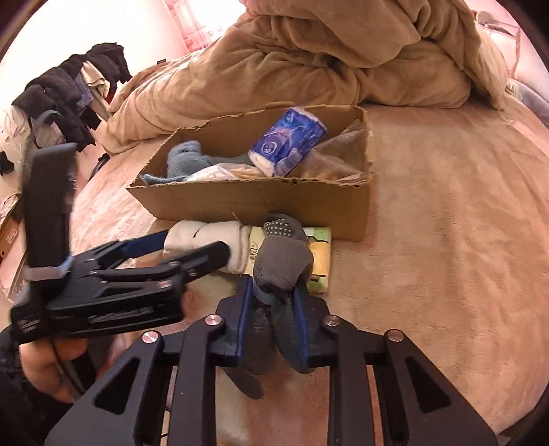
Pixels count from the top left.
How far would I have to move to get from the green packet at (320, 260) to point (408, 72) in a straight line (centimetres)? No need to be exact. Just the number. -> 38
please estimate depth for the bed at (446, 206)
[centimetres] No need to be exact. Just the number. -> 15
Check the photo: how much farther is the green packet at (320, 260) than the grey sock at (281, 262) (centimetres)? No need to be exact. Just the number. -> 3
More than 30 centimetres between the camera and point (249, 230)? -> no
When you look at this picture and think about how far things are from the camera, which would you say is nearer, point (408, 72) or point (229, 259)? -> point (229, 259)
At what distance from the camera does the box at (254, 202) appear (centimetres)? No need to be exact. Just the number. -> 16
